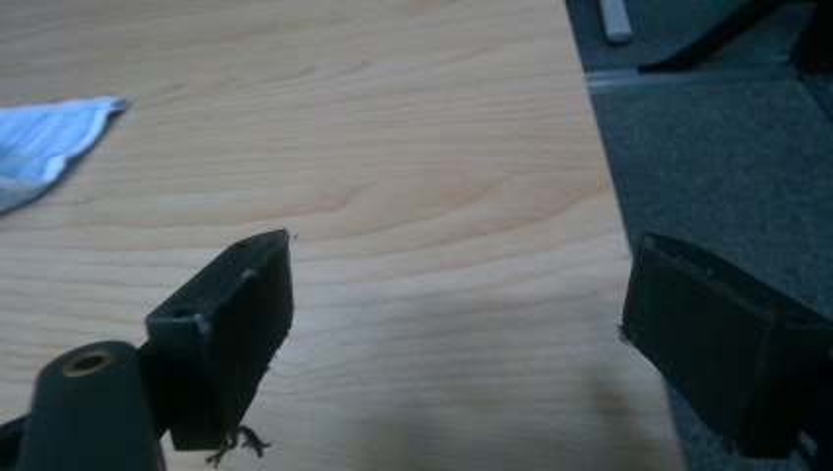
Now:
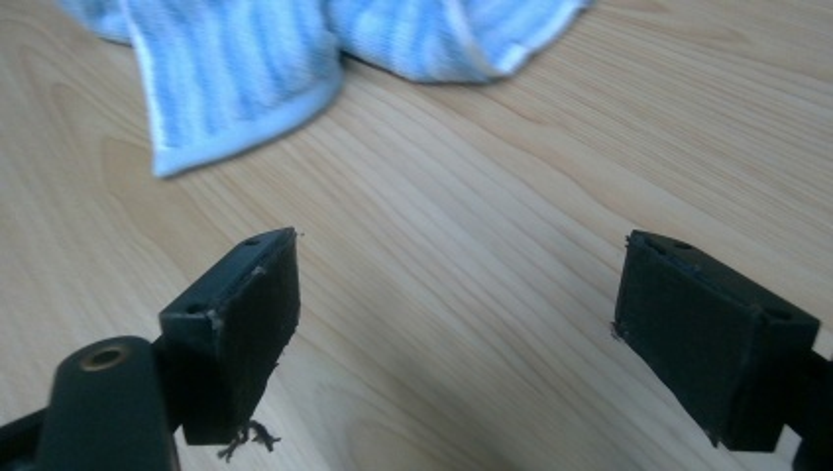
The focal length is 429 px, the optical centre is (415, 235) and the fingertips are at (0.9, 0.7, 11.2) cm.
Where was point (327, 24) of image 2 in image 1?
out of view
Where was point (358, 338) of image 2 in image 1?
out of view
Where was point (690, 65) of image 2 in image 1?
[203, 109]
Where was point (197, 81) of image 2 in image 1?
out of view
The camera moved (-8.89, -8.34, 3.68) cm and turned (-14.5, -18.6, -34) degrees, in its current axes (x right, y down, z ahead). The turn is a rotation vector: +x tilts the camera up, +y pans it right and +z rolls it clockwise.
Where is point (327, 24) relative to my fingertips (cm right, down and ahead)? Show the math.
In image 1: out of view, so can't triangulate
Depth by eye ~ 18.6 cm
Right of the camera = (x - centre x) * depth / focal length = (327 - 415) * 18.6 / 429 = -3.8 cm
Down from the camera = (y - centre y) * depth / focal length = (24 - 235) * 18.6 / 429 = -9.1 cm
From the fingertips = (right, down, depth) - fingertips = (-3.8, -9.1, 18.6) - (0.9, 0.7, 11.2) = (-4.7, -9.8, 7.4) cm
If I closed now, would that point be between the fingertips? no
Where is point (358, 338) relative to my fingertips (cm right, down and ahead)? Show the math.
In image 1: out of view, so can't triangulate
Depth by eye ~ 13.8 cm
Right of the camera = (x - centre x) * depth / focal length = (358 - 415) * 13.8 / 429 = -1.8 cm
Down from the camera = (y - centre y) * depth / focal length = (338 - 235) * 13.8 / 429 = 3.3 cm
From the fingertips = (right, down, depth) - fingertips = (-1.8, 3.3, 13.8) - (0.9, 0.7, 11.2) = (-2.7, 2.6, 2.6) cm
If I closed now, would that point be between the fingertips? no
